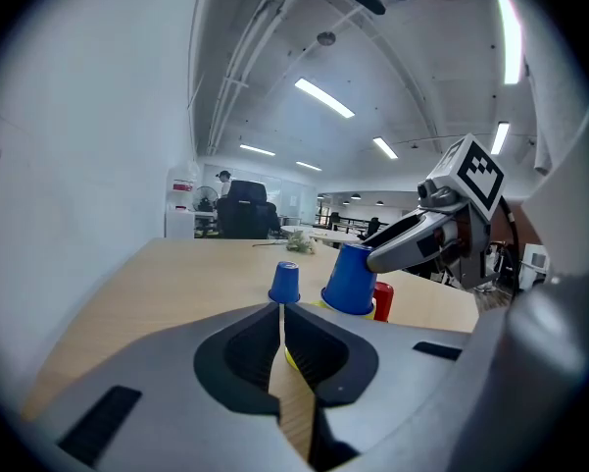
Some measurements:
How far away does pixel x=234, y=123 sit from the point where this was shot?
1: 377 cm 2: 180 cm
1
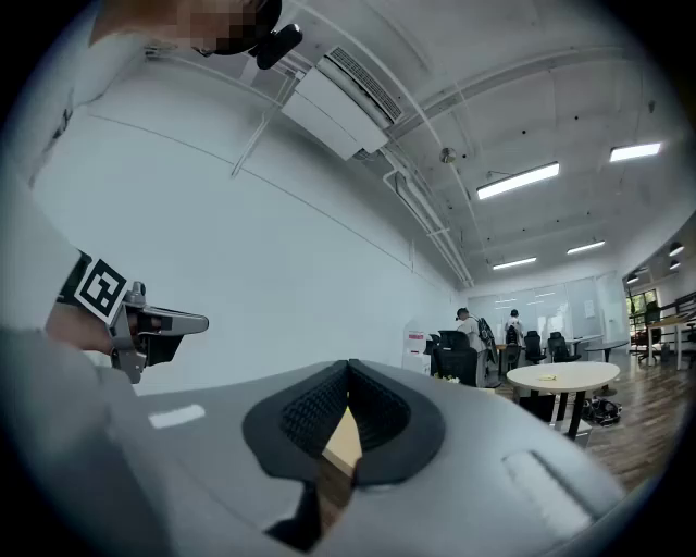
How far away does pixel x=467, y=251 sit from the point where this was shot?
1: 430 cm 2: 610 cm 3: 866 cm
1
